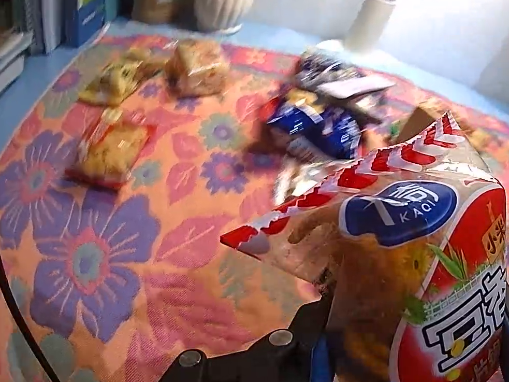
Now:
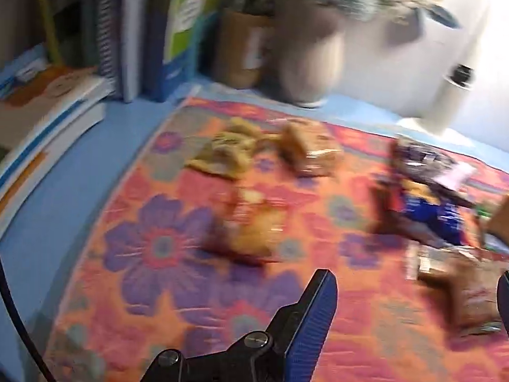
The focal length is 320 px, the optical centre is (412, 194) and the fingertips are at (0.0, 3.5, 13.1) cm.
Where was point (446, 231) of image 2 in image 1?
[336, 148]
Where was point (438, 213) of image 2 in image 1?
[324, 126]
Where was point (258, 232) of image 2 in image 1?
[105, 152]
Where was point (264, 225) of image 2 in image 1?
[112, 143]
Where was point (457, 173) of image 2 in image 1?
[360, 83]
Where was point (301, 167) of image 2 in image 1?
[182, 87]
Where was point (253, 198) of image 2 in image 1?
[114, 118]
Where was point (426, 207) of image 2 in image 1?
[305, 116]
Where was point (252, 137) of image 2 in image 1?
[139, 61]
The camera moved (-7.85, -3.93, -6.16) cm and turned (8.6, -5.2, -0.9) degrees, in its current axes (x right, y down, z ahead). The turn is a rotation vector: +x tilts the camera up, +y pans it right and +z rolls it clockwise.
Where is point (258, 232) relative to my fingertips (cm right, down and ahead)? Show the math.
Match in image 1: (105, 152)
Lens distortion: too large to triangulate
Depth by eye: about 22.7 cm
Right of the camera: about -12.0 cm
Down from the camera: about 2.9 cm
Offset = (right, down, depth) - fingertips = (-12.0, 2.9, 22.7) - (0.0, 3.5, 13.1) = (-12.0, -0.6, 9.6) cm
Between the fingers? no
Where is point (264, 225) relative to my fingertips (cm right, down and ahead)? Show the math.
Match in image 1: (112, 143)
Lens distortion: too large to triangulate
Depth by eye: about 23.5 cm
Right of the camera: about -11.8 cm
Down from the camera: about 2.4 cm
Offset = (right, down, depth) - fingertips = (-11.8, 2.4, 23.5) - (0.0, 3.5, 13.1) = (-11.8, -1.1, 10.4) cm
Between the fingers? no
